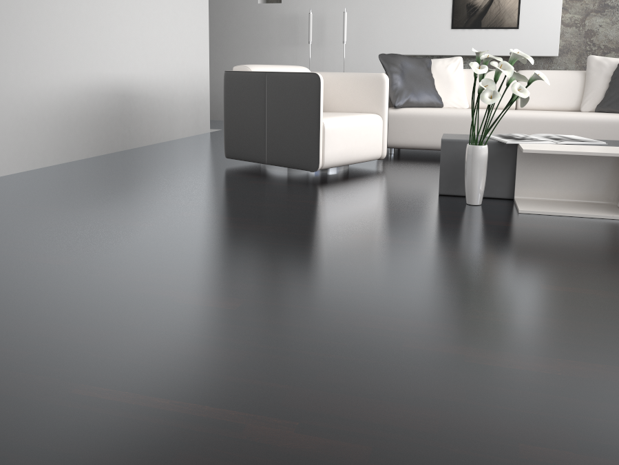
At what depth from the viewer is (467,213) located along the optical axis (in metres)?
2.94

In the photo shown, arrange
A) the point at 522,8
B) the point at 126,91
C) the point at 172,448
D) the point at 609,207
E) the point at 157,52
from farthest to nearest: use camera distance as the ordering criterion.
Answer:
the point at 522,8, the point at 157,52, the point at 126,91, the point at 609,207, the point at 172,448

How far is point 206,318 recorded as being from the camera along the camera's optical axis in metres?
1.70

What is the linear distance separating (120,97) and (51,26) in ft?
2.99

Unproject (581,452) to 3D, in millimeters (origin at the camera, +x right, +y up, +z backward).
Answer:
(492, -396, -1136)

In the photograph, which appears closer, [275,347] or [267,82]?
[275,347]

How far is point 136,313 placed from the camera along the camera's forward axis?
173 cm

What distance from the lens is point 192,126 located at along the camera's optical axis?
602cm

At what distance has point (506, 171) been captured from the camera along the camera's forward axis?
3.22 meters

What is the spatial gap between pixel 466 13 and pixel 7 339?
20.8 feet

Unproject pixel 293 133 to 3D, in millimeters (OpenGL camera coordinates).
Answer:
(-100, 626, -3787)

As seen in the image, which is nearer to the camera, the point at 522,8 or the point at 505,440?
the point at 505,440

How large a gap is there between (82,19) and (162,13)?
3.71ft

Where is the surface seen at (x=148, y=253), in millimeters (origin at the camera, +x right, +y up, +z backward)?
(-592, -73, -2265)

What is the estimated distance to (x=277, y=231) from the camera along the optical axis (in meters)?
2.57

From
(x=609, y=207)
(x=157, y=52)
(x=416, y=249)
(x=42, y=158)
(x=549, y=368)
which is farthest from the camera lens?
(x=157, y=52)

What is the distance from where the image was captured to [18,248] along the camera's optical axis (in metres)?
2.31

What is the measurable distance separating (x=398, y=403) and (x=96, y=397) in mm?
623

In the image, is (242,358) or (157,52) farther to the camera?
(157,52)

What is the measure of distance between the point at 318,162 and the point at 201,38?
2987mm

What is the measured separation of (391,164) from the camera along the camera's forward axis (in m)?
4.42

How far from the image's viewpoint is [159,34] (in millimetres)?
5244

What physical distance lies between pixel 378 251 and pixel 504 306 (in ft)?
2.05
